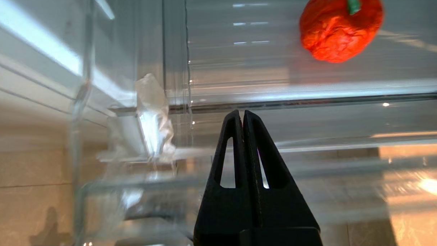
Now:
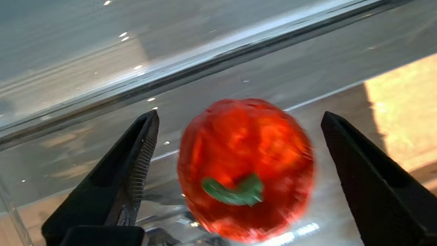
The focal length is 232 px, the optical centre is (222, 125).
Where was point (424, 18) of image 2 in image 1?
out of view
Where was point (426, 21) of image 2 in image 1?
out of view
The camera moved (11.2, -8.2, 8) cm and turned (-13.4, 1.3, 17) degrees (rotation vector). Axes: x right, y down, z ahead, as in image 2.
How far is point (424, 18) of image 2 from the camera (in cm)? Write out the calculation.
Match in image 1: out of view, so can't triangulate
Estimated depth ≈ 21.9 cm
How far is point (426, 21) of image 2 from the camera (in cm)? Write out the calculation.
Match in image 1: out of view, so can't triangulate
Estimated depth ≈ 21.9 cm
